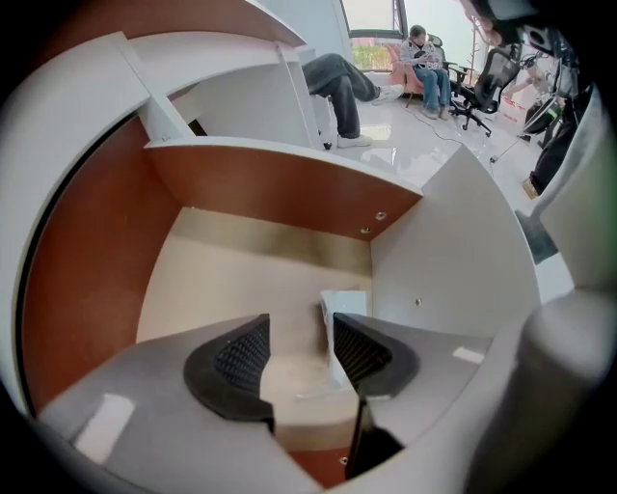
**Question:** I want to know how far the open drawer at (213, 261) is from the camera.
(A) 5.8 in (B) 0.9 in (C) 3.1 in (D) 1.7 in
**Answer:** A

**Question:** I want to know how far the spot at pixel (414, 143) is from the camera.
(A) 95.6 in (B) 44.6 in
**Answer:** B

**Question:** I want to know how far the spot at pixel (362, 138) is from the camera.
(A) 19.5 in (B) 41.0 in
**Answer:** B

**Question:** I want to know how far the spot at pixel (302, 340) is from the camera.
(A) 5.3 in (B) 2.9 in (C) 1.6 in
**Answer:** A

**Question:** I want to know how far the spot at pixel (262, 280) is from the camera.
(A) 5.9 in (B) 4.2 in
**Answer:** A

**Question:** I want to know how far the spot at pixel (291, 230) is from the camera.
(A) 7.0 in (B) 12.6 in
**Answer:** A

